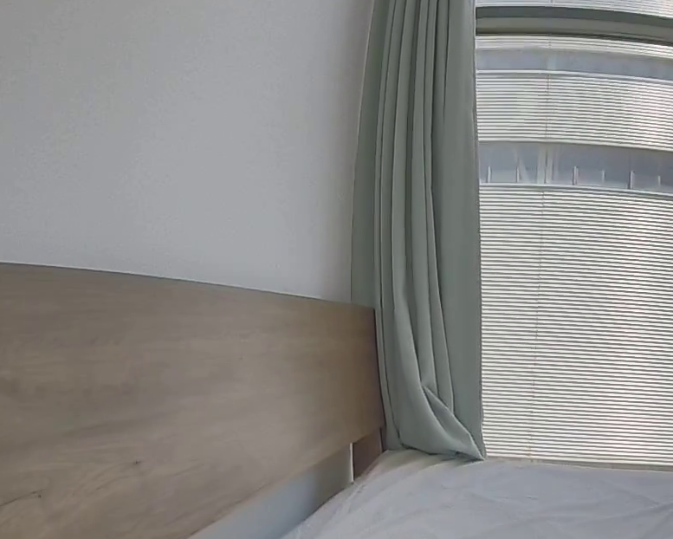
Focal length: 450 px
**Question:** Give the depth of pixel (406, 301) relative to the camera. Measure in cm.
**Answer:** about 140.5 cm

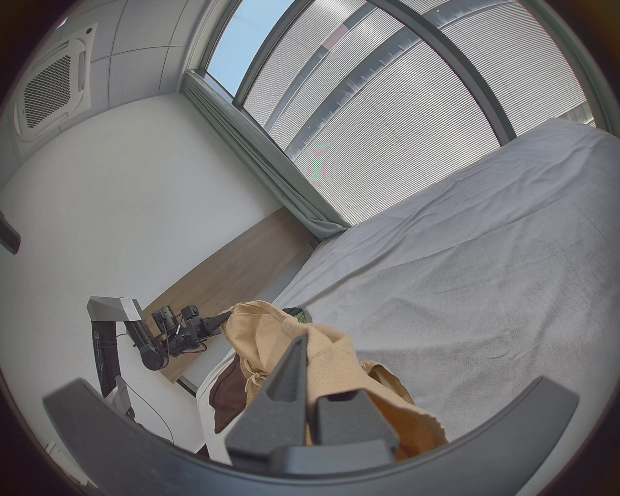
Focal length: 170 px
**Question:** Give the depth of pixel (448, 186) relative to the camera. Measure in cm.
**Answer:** about 63.2 cm

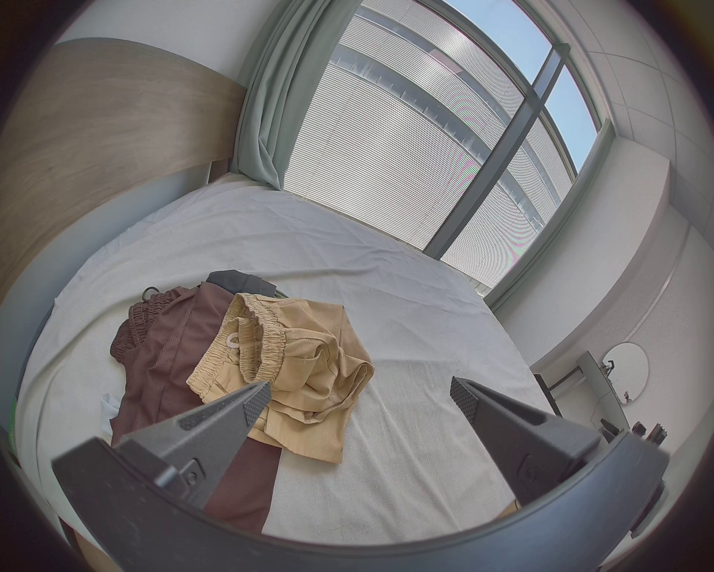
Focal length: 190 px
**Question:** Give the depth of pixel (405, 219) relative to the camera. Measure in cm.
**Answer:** about 139.7 cm

